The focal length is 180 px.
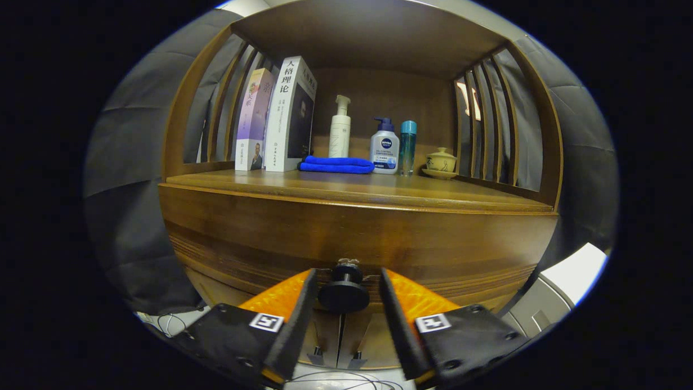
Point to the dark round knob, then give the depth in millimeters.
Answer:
(343,293), 114 millimeters

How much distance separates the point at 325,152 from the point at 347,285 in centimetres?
42.1

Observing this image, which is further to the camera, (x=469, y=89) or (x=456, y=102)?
(x=456, y=102)

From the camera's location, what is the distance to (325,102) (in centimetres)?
46.0

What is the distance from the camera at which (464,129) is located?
1.304 ft

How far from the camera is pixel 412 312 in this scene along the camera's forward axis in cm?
7.5

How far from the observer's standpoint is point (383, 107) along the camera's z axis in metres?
0.454

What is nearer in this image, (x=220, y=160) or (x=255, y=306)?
(x=255, y=306)

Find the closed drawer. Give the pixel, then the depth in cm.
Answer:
(348, 242), 14.6 cm

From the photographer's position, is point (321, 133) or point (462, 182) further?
point (321, 133)

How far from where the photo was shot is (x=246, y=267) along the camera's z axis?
0.161 m

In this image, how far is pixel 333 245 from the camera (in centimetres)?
14.8

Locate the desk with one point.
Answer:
[348,186]

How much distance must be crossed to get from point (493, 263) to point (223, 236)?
29.1cm

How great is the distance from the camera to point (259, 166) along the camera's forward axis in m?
0.330

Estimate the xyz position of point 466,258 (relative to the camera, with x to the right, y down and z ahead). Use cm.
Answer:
(11.5, 6.9, 14.0)

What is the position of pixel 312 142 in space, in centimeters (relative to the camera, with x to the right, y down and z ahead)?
(-9.3, -16.4, 47.3)

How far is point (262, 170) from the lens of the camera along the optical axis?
0.313 metres

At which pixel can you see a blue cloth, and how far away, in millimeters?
(337, 165), 328 millimeters

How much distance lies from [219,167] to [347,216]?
29.4 centimetres

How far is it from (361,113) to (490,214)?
44.1 cm
